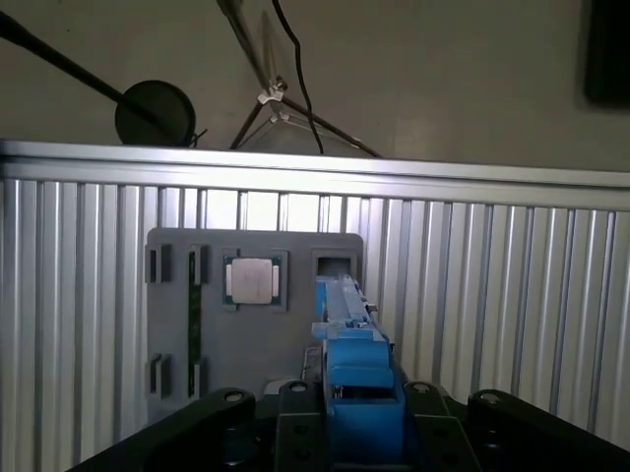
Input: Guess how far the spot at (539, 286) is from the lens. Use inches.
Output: 15.2in
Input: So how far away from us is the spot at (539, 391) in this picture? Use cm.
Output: 38.6cm
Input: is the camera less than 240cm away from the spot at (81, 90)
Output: Yes
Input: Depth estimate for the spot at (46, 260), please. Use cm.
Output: 37.8cm
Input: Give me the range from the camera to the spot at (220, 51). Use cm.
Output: 116.4cm
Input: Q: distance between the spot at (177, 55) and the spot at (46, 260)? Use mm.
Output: 986mm
